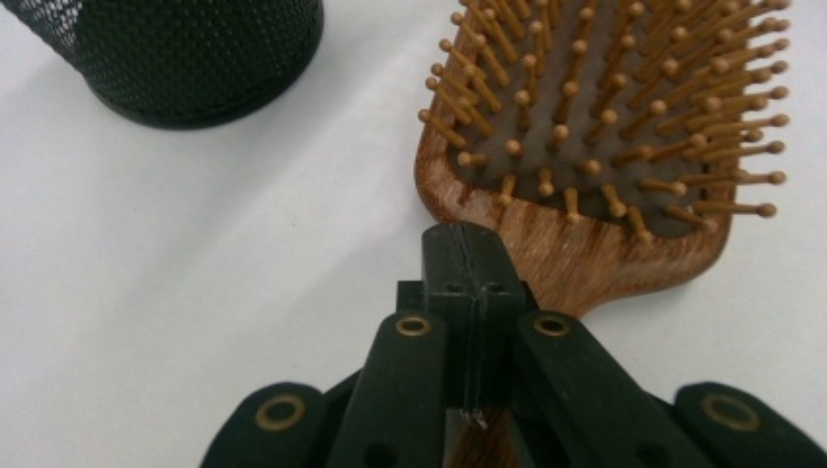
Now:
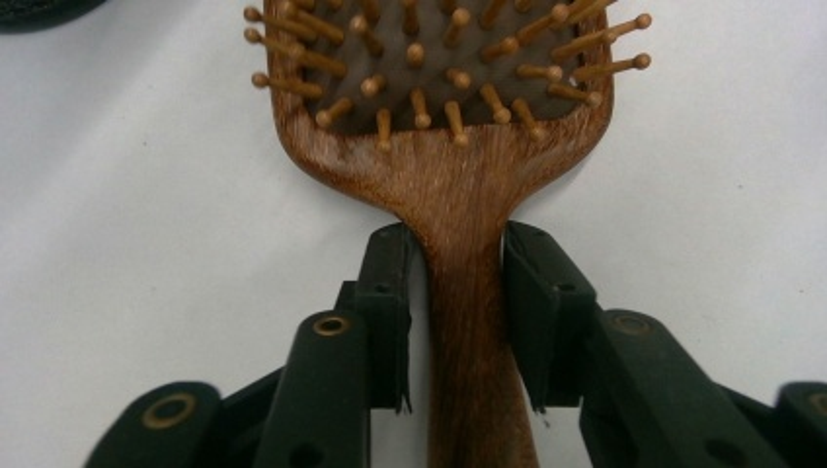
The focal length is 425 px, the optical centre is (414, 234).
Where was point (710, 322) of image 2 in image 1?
out of view
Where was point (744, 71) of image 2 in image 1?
out of view
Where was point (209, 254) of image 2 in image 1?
[352, 335]
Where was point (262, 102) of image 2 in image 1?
[403, 193]
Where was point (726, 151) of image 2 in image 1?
out of view
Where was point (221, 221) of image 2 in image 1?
[364, 302]
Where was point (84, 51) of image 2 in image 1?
[244, 148]
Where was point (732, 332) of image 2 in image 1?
out of view
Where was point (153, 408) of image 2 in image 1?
on the gripper
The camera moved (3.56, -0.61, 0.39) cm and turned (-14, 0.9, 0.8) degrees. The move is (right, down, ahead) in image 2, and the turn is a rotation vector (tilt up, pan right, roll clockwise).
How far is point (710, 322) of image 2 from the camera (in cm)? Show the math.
Same point in image 1: out of view, so can't triangulate
Depth by eye: about 10.7 cm
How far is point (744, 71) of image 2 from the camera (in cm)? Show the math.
Same point in image 1: out of view, so can't triangulate
Depth by eye: about 11.3 cm
